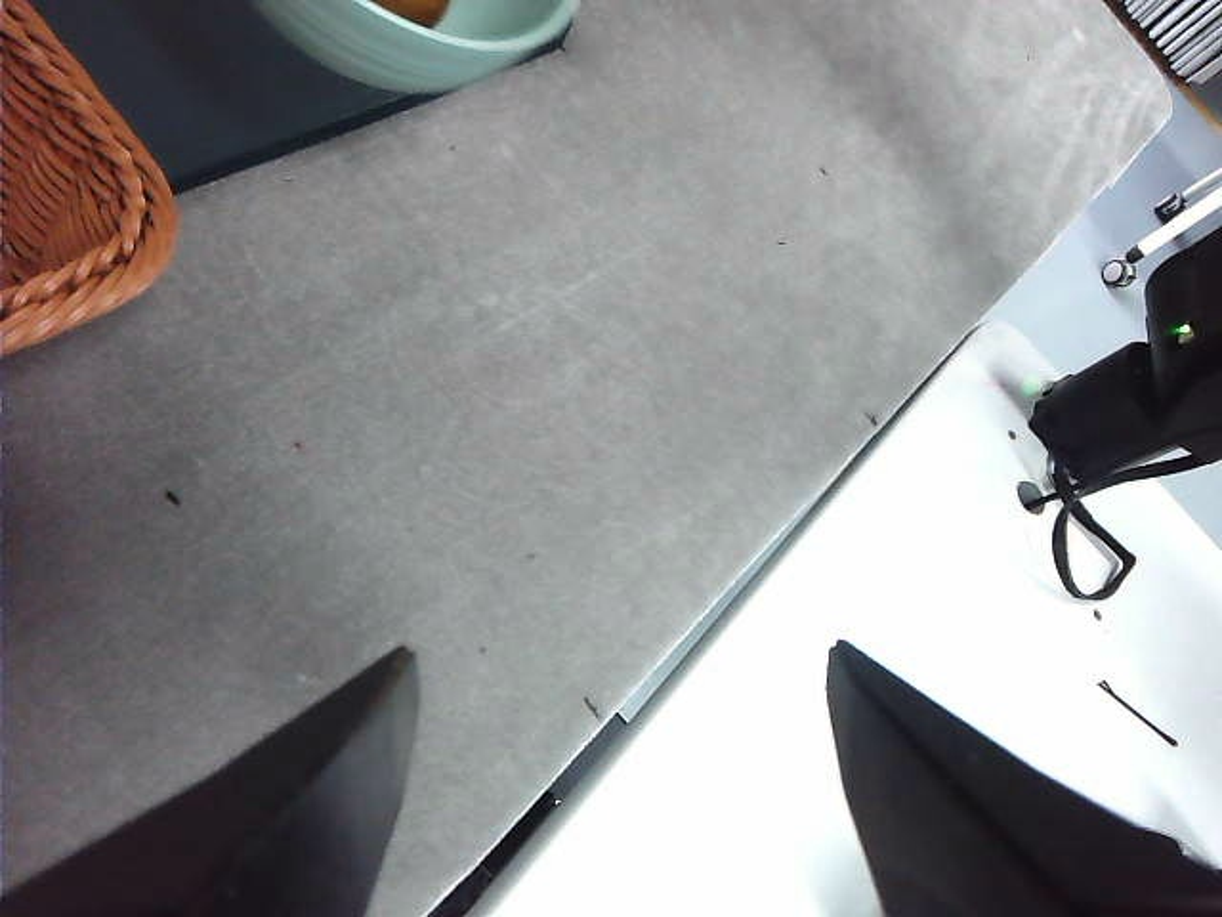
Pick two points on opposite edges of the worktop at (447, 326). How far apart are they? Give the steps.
True size ≈ 24.7 cm
Endpoints: (283, 159), (713, 598)
Size in the image = √((713 - 283)² + (598 - 159)²) = 615 px
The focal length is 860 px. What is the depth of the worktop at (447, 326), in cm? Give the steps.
Depth = focal length × true size / size in the image = 860 × 24.7 / 615 = 34.5 cm
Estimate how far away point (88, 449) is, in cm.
27.3
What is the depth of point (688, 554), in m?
0.361
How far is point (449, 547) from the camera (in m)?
0.315
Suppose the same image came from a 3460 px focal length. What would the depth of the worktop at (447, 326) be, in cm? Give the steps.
Depth = focal length × true size / size in the image = 3460 × 24.7 / 615 = 139.0 cm
